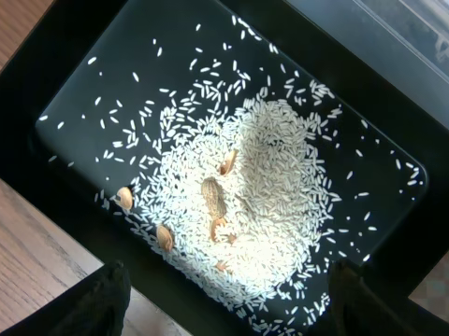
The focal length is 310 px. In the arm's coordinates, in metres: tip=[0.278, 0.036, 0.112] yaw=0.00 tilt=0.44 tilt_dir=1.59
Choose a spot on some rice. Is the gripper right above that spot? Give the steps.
Rice: pixel (252, 188)
Going straight down, the gripper lands at: (225, 214)
Offset right in the image ≈ 0.018 m
Offset up in the image ≈ 0.019 m
Image right, in the arm's axes = (cos(yaw), sin(yaw)) = (cos(0.00), sin(0.00)) = (1.000, 0.000)
Image up, in the arm's axes = (-sin(yaw), cos(yaw)) = (0.000, 1.000)
Move = offset right · image right + offset up · image up = 0.018 · (1.000, 0.000) + 0.019 · (0.000, 1.000) = (0.018, 0.019) m
New position = tip + move = (0.278, 0.036) + (0.018, 0.019) = (0.296, 0.055) m
Distance to move = √(0.018² + 0.019²) = 0.026 m
Lined up (within 0.02 m)? 0.026 ≥ 0.02, so no
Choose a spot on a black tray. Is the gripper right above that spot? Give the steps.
Black tray: pixel (9, 122)
Going straight down, the gripper lands at: (225, 214)
Offset right in the image ≈ -0.145 m
Offset up in the image ≈ 0.061 m
Image right, in the arm's axes = (cos(yaw), sin(yaw)) = (cos(0.00), sin(0.00)) = (1.000, 0.000)
Image up, in the arm's axes = (-sin(yaw), cos(yaw)) = (0.000, 1.000)
Move = offset right · image right + offset up · image up = -0.145 · (1.000, 0.000) + 0.061 · (0.000, 1.000) = (-0.145, 0.061) m
New position = tip + move = (0.278, 0.036) + (-0.145, 0.061) = (0.133, 0.097) m
Distance to move = √((-0.145)² + 0.061²) = 0.157 m
Lined up (within 0.02 m)? 0.157 ≥ 0.02, so no
